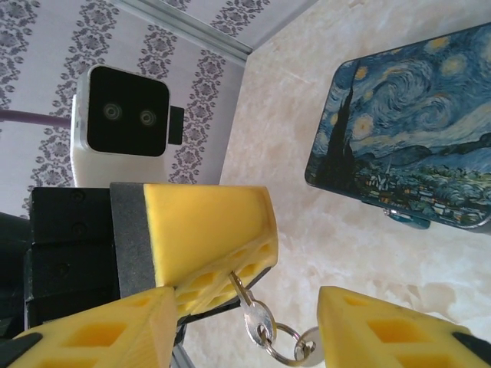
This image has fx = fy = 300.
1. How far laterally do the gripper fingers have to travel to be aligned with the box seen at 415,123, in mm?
right 122 millimetres
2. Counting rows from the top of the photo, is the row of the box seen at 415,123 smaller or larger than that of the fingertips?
smaller
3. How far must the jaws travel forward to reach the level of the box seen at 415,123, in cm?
14.5 centimetres
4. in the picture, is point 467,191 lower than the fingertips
no
